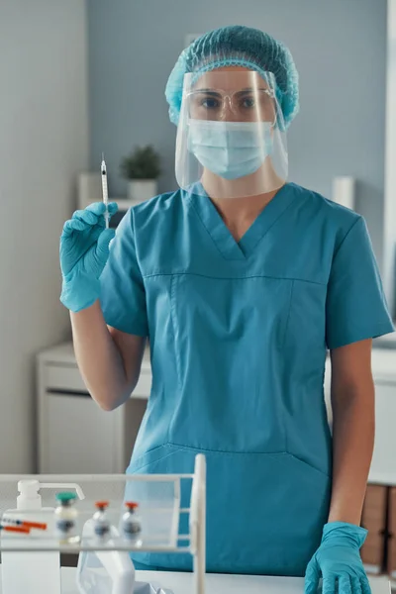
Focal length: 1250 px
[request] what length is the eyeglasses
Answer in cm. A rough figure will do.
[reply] 14 cm.
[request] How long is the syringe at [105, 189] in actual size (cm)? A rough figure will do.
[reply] 11 cm.
